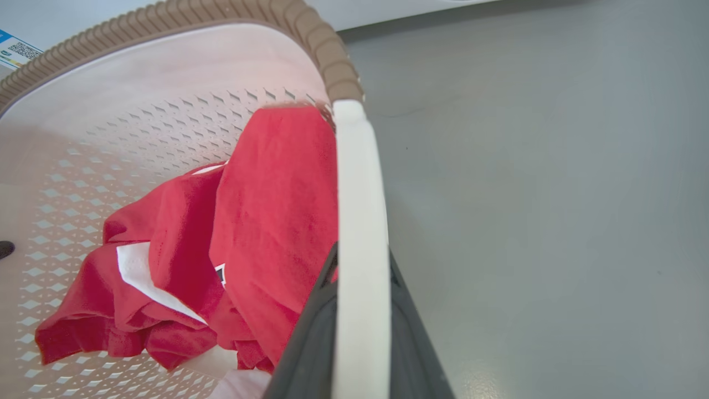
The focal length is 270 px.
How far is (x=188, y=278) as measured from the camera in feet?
0.548

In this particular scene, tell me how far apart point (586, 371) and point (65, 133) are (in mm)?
410

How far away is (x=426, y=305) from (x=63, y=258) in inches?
11.77

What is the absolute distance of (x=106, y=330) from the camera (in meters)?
0.211

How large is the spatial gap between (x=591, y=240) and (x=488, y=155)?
94 millimetres

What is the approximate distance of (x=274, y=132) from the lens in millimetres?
136

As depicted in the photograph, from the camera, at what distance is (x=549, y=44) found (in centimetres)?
21.3

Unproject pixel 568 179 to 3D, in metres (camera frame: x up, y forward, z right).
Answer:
(0.016, 0.198, 0.160)

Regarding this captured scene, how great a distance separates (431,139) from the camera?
23.6 cm

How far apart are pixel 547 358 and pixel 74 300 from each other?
0.347m

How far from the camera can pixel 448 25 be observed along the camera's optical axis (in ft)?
0.781

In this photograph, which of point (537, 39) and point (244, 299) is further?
point (537, 39)

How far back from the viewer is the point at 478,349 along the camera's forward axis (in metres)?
0.200

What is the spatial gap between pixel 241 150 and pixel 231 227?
0.042 meters

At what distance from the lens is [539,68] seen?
0.214 metres

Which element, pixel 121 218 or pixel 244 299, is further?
pixel 121 218

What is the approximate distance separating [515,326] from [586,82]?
0.196 m

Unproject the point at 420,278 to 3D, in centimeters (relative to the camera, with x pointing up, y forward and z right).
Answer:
(-6.4, 22.3, 5.5)

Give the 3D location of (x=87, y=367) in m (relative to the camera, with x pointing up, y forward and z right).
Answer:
(-0.134, 0.203, -0.215)

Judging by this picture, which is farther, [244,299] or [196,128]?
[196,128]

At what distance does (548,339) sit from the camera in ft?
0.614
